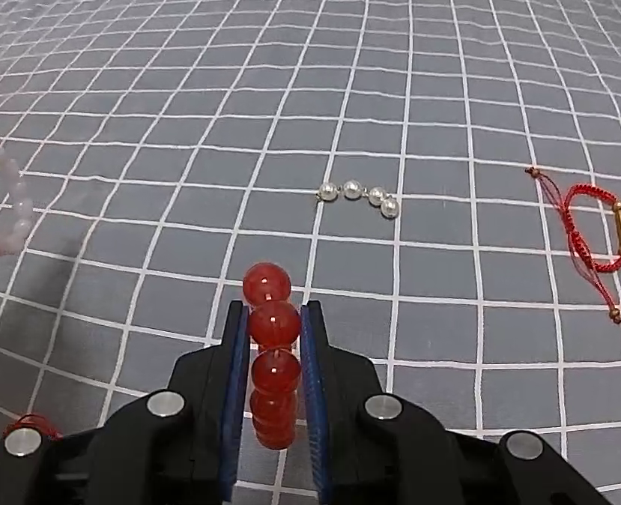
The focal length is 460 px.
(1) Tell me which of the surface at [179, 255] and the surface at [470, 73] is more distant from the lens.
Solution: The surface at [470, 73]
(2) From where the camera stands, is the surface at [582, 380] or the surface at [251, 25] closer?
Solution: The surface at [582, 380]
(3) Determine whether the surface at [323, 410] is positioned farther from the camera than the surface at [561, 426].
Solution: Nope
(4) Tell me the distance between the camera and the surface at [133, 386]. Give it in millimeters.
Solution: 236 mm
(5) Between the surface at [323, 410] and the surface at [179, 255], what's the distance in millimeters?
Solution: 218 mm
(6) How long would a straight line from the surface at [470, 73] to the surface at [582, 380] be in millimeters?
Solution: 281 mm
